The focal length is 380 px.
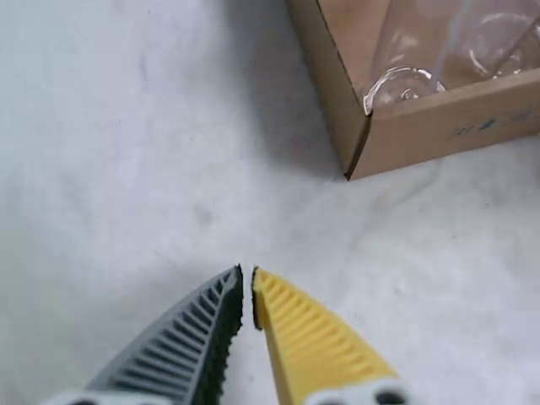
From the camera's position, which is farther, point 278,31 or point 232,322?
point 278,31

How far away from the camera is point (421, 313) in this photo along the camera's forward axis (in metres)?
0.164

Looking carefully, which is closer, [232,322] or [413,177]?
[232,322]

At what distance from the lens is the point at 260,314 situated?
0.394ft

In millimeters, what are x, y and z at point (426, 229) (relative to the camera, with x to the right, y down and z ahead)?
(72, 11, 177)

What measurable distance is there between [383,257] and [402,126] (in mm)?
60

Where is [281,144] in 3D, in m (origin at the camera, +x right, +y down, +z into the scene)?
(0.005, -0.030, 0.191)

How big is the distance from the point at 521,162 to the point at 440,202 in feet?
0.141

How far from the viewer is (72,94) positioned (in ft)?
0.694

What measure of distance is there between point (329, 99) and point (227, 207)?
7.2 cm

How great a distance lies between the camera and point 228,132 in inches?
7.70

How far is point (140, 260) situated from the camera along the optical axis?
0.183m

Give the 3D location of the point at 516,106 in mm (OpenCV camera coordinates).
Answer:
(98, -39, 153)

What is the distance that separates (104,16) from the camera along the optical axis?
0.223 metres

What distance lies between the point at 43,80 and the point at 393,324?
0.225 metres

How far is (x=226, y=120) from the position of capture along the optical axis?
198 mm

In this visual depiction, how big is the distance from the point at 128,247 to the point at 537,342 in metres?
0.185

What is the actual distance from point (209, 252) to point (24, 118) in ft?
0.433

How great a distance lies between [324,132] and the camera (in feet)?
0.637

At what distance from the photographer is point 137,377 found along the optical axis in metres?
0.085
